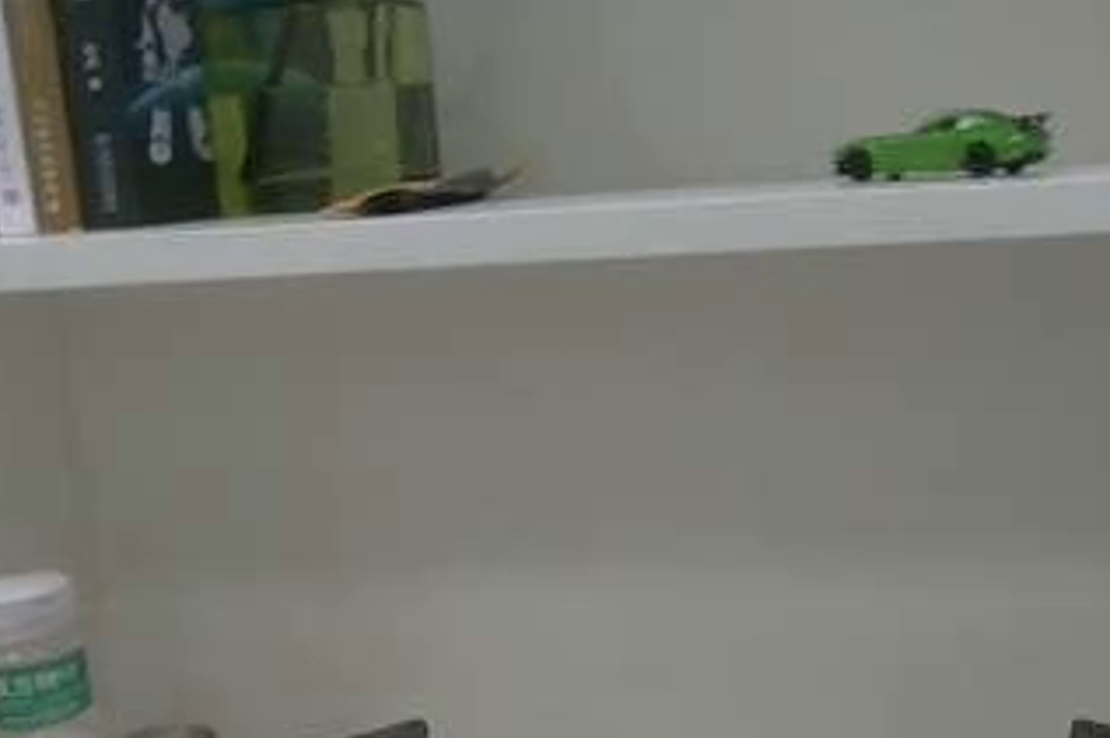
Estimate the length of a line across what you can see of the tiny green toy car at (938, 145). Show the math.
Real span ≈ 8.2 cm
Opposite edges: (834, 150), (1051, 141)
Span in pixels = √((1051 - 834)² + (150 - 141)²) = 217 px
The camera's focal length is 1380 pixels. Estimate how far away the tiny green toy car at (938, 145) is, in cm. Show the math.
Distance = focal length · real span / span in pixels = 1380 · 8.2 / 217 = 52.1 cm
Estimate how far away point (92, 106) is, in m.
0.542
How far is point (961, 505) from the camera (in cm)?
71.7
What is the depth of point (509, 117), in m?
0.709
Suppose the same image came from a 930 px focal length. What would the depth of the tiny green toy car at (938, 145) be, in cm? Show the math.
Distance = focal length · real span / span in pixels = 930 · 8.2 / 217 = 35.1 cm
